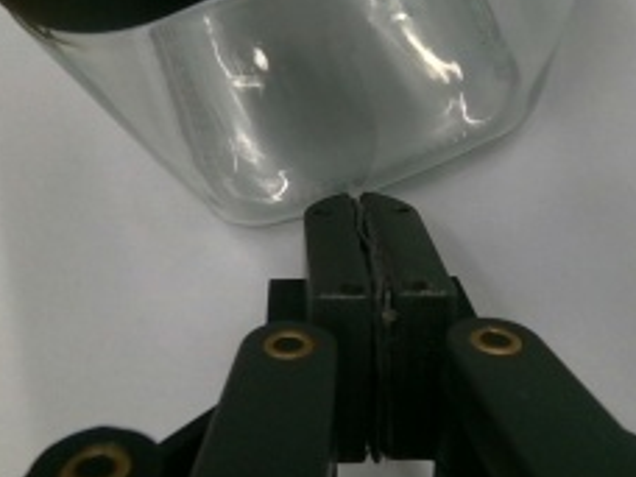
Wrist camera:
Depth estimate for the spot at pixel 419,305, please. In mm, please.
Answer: 75 mm
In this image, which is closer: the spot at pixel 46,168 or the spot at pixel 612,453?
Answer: the spot at pixel 612,453
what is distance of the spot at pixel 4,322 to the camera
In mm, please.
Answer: 124 mm
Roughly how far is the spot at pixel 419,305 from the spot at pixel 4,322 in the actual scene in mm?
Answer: 91 mm
